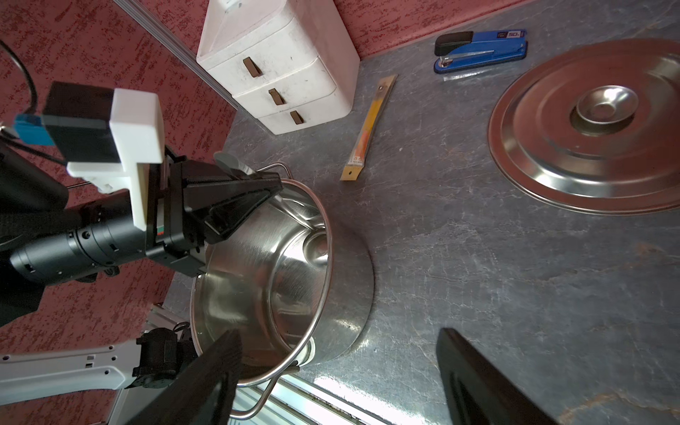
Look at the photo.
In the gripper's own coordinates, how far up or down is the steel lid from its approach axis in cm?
Up 3.9 centimetres.
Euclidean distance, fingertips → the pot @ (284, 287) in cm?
42.3 centimetres.
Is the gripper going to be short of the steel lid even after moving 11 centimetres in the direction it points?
Yes.
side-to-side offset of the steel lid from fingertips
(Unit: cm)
Right 33.7 centimetres.
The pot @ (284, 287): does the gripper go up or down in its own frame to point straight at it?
Down.
